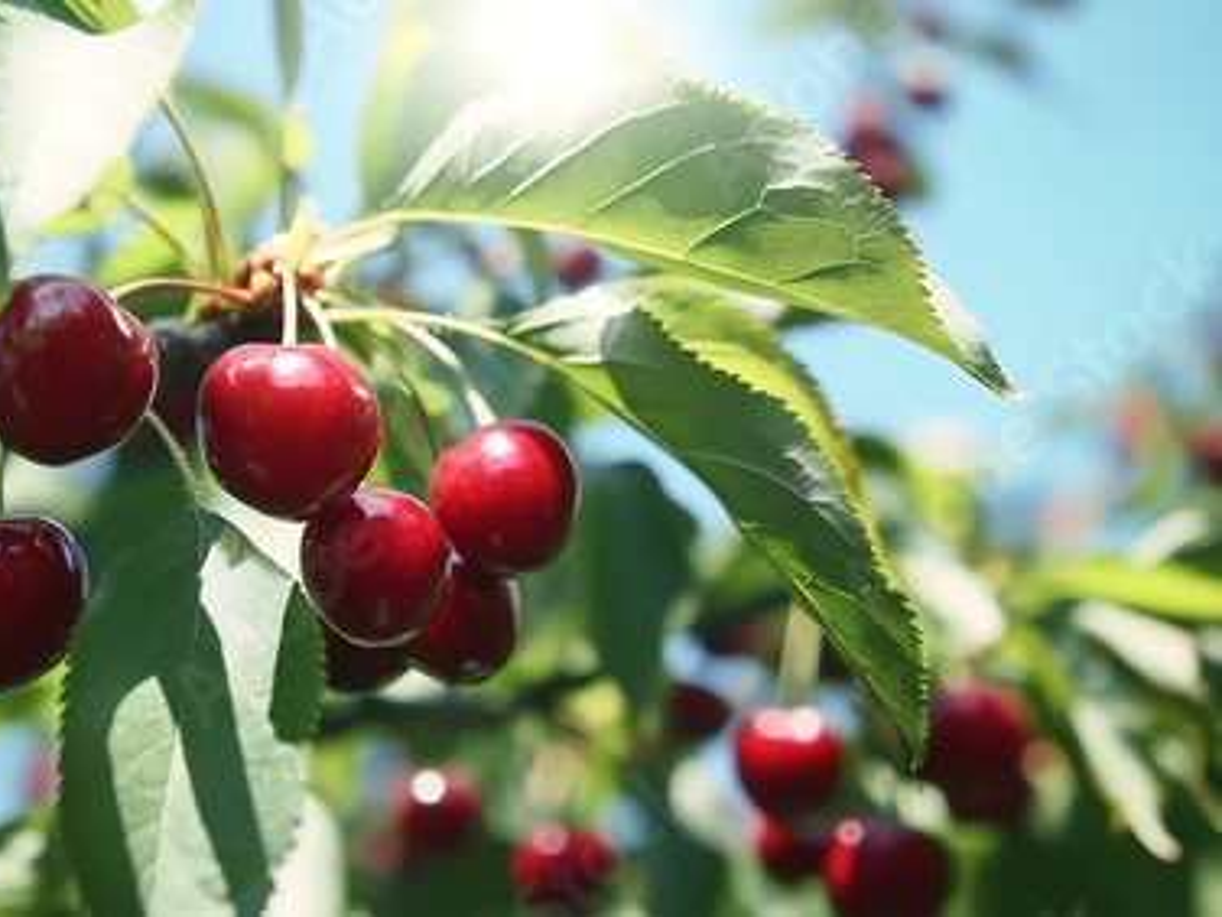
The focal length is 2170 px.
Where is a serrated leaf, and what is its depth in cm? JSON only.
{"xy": [690, 203], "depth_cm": 23.8}
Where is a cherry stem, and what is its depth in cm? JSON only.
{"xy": [206, 193], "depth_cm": 26.8}
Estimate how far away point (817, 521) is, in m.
0.238
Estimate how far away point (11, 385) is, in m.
0.217
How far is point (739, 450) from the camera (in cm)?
24.5
